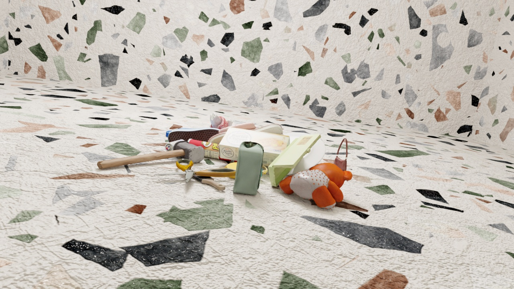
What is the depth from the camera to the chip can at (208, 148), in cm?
123.1
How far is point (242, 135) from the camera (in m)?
1.134
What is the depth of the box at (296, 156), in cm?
105.6
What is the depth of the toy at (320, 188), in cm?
97.5
